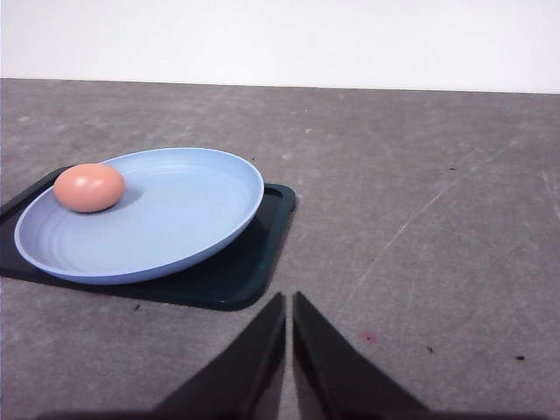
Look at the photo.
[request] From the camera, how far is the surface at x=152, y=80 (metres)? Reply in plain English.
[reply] It's 0.752 m away.
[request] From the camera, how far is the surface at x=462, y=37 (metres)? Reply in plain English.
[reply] It's 0.638 m away.
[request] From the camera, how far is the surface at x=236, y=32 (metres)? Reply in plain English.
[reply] It's 0.685 m away.
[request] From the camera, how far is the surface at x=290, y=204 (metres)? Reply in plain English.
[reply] It's 0.372 m away.
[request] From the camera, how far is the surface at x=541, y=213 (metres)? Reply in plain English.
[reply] It's 0.368 m away.
